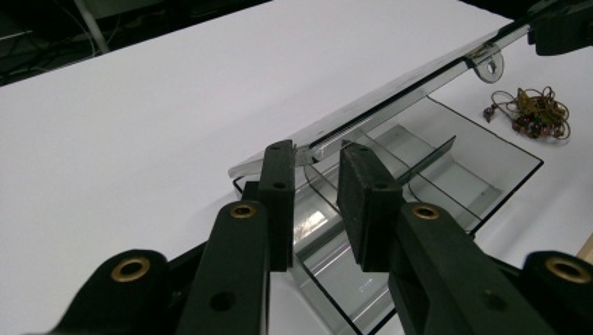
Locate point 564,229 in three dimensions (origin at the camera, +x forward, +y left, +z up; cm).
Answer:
(22.7, -20.2, -4.7)

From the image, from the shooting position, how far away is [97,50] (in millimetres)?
1611

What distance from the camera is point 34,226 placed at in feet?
0.764

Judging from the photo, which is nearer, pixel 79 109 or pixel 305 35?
pixel 79 109

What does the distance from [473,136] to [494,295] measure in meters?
0.229

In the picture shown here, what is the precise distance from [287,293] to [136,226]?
0.128 metres

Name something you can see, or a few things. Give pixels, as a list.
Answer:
- lid (406, 87)

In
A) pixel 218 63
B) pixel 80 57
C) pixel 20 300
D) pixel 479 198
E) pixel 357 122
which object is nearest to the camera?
pixel 357 122

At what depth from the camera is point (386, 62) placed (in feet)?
1.252

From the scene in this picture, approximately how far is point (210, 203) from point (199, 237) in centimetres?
3.1

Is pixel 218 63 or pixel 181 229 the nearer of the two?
pixel 181 229

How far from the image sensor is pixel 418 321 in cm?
6.4

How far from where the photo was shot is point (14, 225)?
0.768ft

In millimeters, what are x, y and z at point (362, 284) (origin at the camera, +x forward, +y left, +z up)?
(202, -44, -78)

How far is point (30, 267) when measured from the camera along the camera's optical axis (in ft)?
0.697

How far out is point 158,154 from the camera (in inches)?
11.09

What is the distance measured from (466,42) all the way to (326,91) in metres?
0.227

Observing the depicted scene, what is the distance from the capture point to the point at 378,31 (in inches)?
17.20
